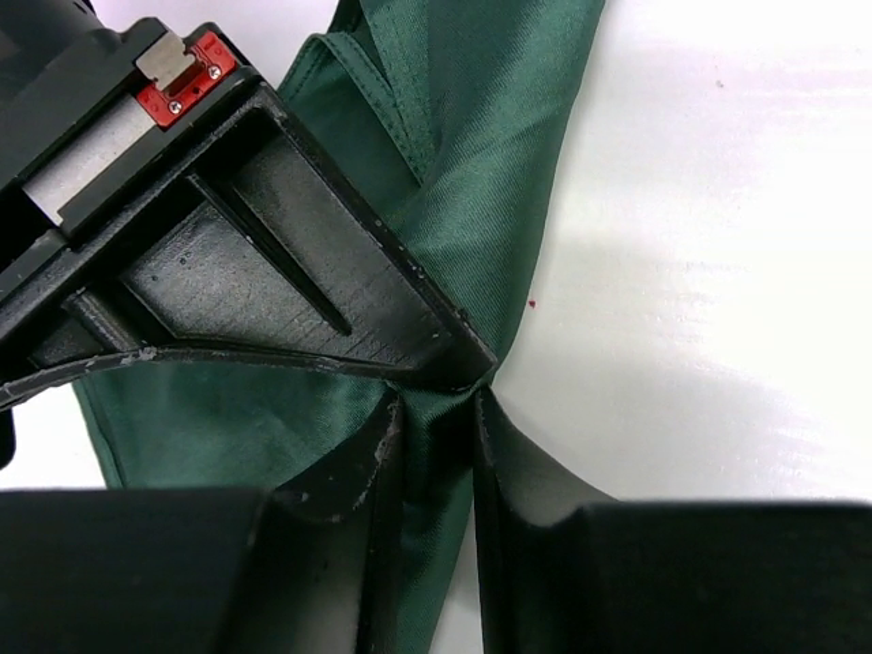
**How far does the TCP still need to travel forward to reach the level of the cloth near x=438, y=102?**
75 mm

